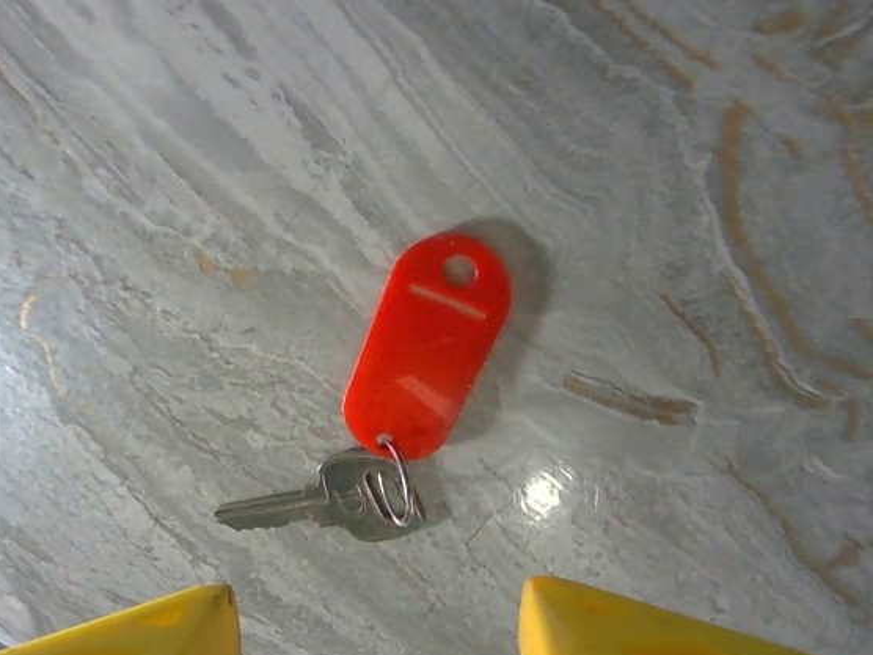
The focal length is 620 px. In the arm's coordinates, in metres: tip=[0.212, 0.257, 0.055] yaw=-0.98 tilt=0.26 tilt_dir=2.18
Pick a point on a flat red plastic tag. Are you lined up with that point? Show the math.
Flat red plastic tag: at (429, 349)
Spot straight below the gripper: (427, 463)
Error right in the picture ≈ 0.001 m
Error up in the picture ≈ 0.028 m
Picture right, in the arm's axes = (cos(yaw), sin(yaw)) = (cos(-0.98), sin(-0.98)) = (0.557, -0.830)
Picture up, in the arm's axes = (-sin(yaw), cos(yaw)) = (0.830, 0.557)
Move = error right * picture right + error up * picture up = 0.001 * (0.557, -0.830) + 0.028 * (0.830, 0.557) = (0.024, 0.015) m
Target = tip + move = (0.212, 0.257) + (0.024, 0.015) = (0.236, 0.272) m
Length of the move = sqrt(0.024^2 + 0.015^2) = 0.028 m
Lined up (within 0.02 m)? 0.028 >= 0.02, so no
